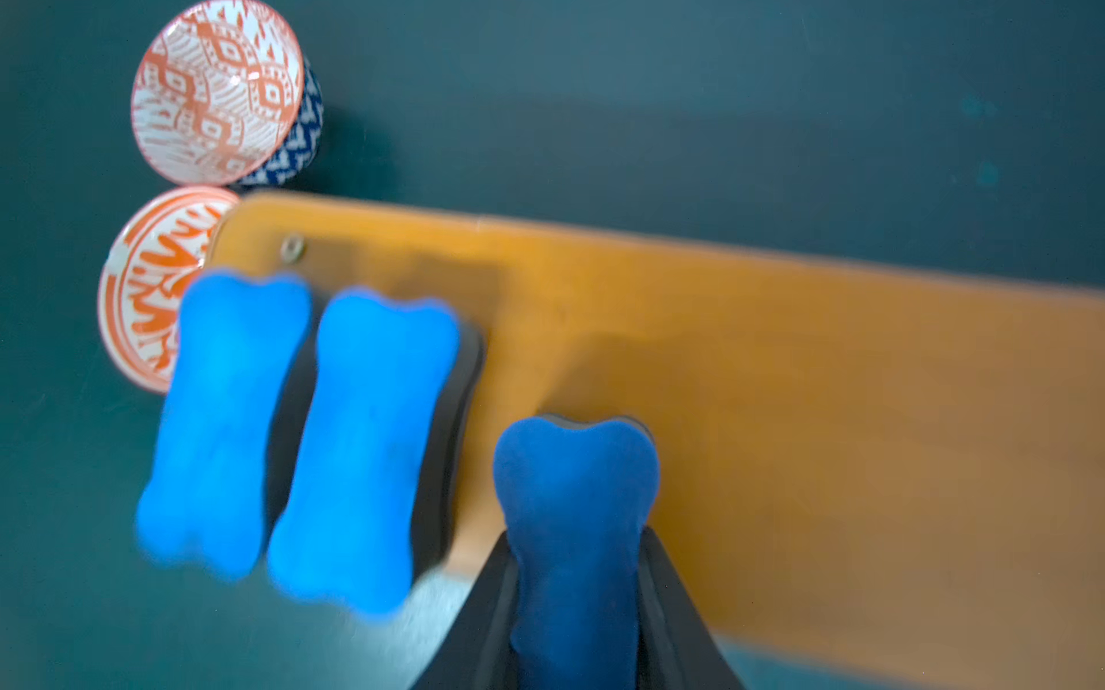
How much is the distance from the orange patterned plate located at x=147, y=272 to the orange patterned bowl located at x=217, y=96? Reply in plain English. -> Just about 13.0 cm.
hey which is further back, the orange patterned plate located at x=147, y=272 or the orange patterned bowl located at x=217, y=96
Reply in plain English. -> It's the orange patterned bowl.
